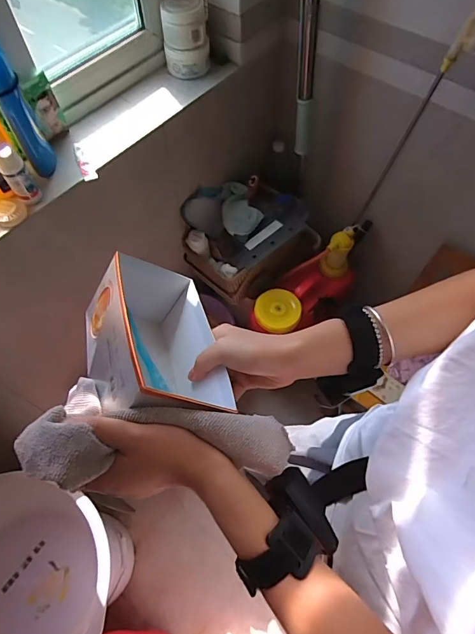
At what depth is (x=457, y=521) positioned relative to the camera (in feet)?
0.88

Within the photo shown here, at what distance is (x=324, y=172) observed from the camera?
1085mm

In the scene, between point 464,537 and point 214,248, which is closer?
point 464,537

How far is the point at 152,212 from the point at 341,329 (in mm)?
737

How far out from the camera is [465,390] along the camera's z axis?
0.950 ft

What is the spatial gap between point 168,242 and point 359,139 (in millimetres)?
536

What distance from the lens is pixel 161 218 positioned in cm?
100.0

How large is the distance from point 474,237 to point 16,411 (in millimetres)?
1249

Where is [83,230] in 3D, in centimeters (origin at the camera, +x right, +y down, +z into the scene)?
(-36.2, -20.4, 91.1)

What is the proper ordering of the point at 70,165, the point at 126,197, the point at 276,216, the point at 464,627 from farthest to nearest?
1. the point at 276,216
2. the point at 126,197
3. the point at 70,165
4. the point at 464,627

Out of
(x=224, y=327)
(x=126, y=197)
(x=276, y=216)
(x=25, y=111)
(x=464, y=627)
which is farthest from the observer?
(x=276, y=216)

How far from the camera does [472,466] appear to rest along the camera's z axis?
0.28m

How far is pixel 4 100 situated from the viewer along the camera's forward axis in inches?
24.35

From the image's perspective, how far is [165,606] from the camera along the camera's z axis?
3.693ft

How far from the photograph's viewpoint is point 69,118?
0.77 m

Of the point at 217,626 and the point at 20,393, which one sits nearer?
the point at 20,393

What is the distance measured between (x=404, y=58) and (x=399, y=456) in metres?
0.79

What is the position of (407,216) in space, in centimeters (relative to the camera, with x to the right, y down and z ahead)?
(44.3, -26.2, 107.2)

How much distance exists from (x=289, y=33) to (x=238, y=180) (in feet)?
1.12

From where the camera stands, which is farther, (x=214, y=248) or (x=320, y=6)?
(x=214, y=248)

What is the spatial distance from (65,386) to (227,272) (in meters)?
0.54

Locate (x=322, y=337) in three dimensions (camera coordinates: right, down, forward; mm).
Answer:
(74, 18, 355)

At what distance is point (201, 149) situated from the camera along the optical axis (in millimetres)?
953
